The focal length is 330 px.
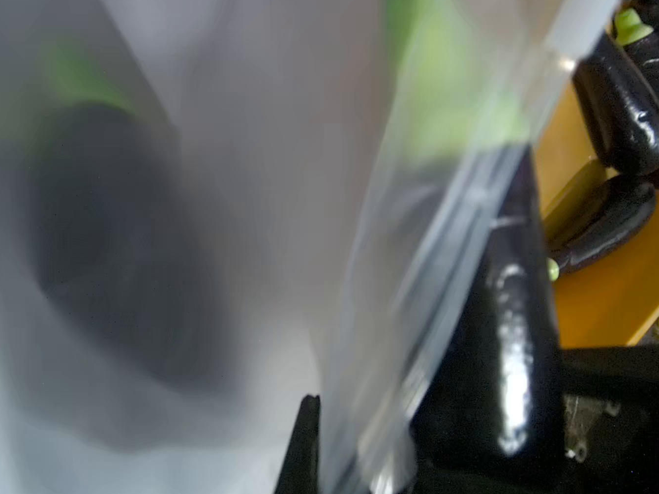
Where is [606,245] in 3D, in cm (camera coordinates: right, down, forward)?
(22.8, -0.3, 28.4)

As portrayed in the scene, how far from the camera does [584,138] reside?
12.21 inches

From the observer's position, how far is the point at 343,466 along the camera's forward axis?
0.234 feet

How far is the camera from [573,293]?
10.92 inches

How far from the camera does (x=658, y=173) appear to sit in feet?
1.01

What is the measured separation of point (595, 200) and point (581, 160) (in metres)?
0.04

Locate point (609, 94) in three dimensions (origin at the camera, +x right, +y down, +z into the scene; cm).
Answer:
(22.7, -11.7, 27.1)

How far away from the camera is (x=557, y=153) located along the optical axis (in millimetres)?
294

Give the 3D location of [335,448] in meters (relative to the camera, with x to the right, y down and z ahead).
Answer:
(0.001, 0.041, 0.076)

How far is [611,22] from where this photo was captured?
0.30m

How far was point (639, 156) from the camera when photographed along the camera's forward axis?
0.29 metres

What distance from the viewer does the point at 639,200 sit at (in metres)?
0.29

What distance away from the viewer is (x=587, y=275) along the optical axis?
288 mm
